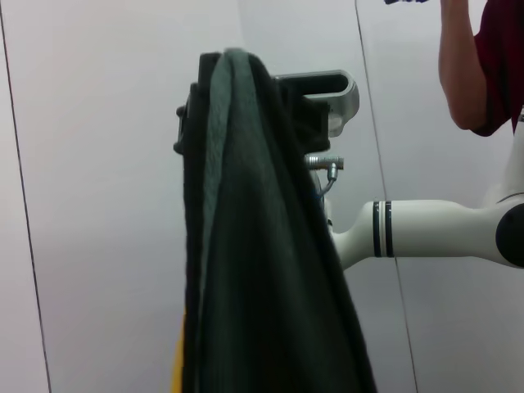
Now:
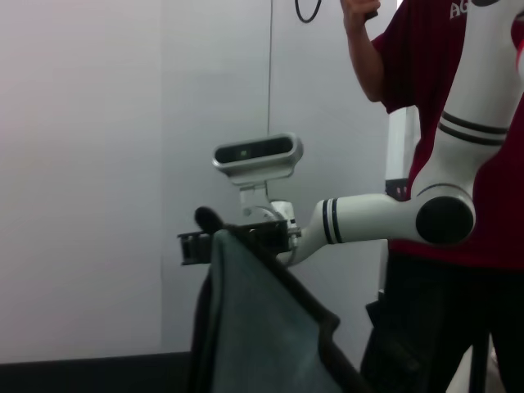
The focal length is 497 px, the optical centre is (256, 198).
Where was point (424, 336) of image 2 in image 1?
out of view
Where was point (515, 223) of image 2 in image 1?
out of view
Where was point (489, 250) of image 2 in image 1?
out of view
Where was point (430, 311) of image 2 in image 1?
out of view
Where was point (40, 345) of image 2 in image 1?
out of view
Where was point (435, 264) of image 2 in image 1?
out of view
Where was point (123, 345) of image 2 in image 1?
out of view
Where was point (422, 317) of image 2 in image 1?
out of view
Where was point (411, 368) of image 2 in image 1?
out of view
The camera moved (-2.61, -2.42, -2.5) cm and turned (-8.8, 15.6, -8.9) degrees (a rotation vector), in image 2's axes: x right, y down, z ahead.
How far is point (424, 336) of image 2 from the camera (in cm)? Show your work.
Match in image 1: out of view, so can't triangulate
Depth ≈ 94.7 cm
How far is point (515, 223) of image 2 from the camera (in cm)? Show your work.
Match in image 1: out of view, so can't triangulate
Depth ≈ 86.6 cm
